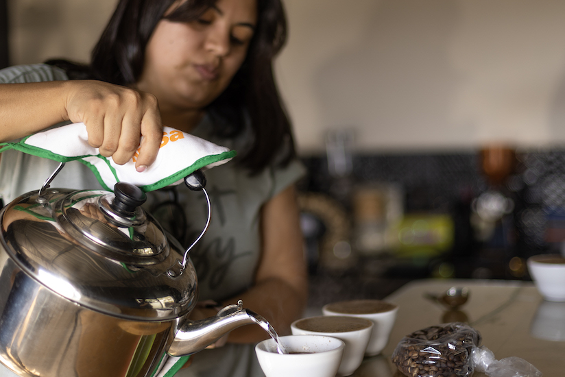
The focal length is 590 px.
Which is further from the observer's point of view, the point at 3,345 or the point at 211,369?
the point at 211,369

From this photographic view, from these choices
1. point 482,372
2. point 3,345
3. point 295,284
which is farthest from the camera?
point 295,284

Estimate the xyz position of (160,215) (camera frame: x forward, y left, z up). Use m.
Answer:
(1.10, 0.22, -0.05)

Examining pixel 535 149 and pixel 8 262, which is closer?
pixel 8 262

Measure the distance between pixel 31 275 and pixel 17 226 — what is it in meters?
0.07

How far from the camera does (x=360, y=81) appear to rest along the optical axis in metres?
2.65

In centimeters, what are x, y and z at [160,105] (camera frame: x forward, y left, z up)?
(117, 24, 16)

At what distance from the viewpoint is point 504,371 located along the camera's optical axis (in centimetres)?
71

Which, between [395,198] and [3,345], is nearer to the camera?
[3,345]

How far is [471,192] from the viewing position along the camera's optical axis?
2.45m

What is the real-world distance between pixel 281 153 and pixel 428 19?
1436 mm

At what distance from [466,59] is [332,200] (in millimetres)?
821

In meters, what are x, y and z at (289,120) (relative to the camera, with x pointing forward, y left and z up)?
(1.39, -0.02, 0.16)

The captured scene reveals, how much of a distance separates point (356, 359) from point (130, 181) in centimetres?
36

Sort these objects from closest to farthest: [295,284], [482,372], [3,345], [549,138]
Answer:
[3,345], [482,372], [295,284], [549,138]

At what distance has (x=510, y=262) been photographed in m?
2.16

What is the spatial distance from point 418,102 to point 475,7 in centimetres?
44

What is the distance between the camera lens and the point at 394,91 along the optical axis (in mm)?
2586

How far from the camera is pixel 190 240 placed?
1154 millimetres

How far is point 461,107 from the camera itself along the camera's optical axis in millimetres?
2470

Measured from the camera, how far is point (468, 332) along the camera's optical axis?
2.57 ft

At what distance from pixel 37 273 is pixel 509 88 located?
85.9 inches

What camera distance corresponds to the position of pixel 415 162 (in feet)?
8.41
